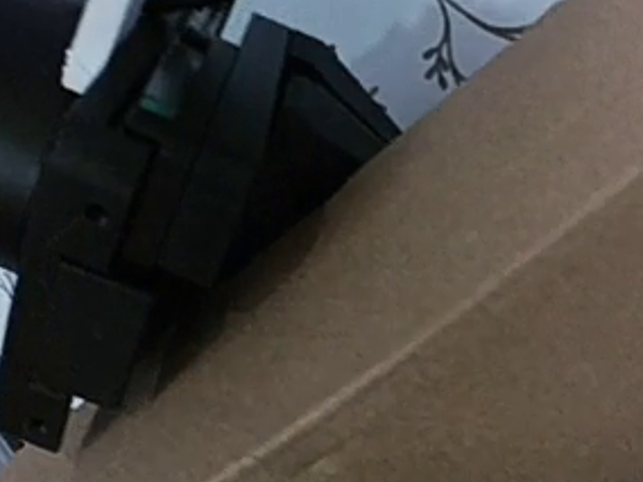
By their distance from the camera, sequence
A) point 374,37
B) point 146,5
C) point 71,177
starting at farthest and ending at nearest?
1. point 374,37
2. point 146,5
3. point 71,177

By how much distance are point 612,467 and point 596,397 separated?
0.012m

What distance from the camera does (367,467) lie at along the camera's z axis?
0.284 feet

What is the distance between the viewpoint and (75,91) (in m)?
0.124

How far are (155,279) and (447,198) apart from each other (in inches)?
1.76

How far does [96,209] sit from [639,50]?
0.238ft

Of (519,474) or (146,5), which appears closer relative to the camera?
(519,474)

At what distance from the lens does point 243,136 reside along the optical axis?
0.111 meters

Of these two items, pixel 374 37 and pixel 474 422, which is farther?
pixel 374 37

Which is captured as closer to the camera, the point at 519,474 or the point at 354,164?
the point at 519,474

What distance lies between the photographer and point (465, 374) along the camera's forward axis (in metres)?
0.080

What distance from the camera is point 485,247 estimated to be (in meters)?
0.080

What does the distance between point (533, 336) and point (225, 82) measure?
0.227 ft

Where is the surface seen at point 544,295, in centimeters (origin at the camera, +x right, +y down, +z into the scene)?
(2.2, 0.6, 7.5)

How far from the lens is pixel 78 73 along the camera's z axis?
116mm

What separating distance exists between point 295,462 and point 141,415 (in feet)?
0.141

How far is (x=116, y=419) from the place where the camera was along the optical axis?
129 mm

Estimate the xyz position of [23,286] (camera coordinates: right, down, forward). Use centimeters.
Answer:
(-4.3, 0.7, 10.7)

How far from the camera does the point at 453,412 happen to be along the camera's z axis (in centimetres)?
8.2

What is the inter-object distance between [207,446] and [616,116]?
0.064m

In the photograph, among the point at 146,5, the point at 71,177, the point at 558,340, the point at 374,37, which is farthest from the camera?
the point at 374,37

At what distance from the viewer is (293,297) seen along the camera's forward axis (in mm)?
111

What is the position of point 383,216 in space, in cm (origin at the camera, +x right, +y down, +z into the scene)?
(0.9, -0.3, 10.7)
